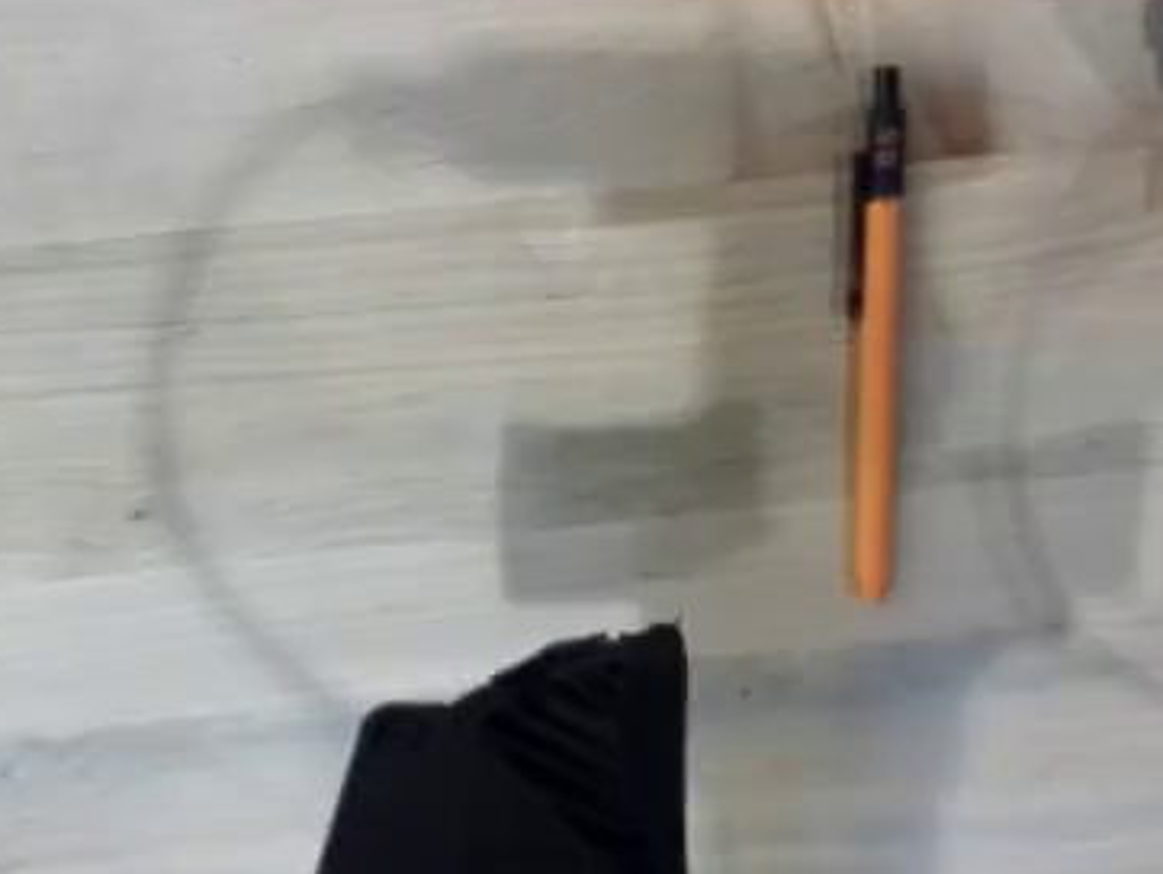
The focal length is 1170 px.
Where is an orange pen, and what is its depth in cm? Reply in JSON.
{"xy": [881, 159], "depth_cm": 31.0}
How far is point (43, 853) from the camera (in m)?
0.36
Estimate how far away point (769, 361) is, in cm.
33.2
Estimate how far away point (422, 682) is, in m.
0.35
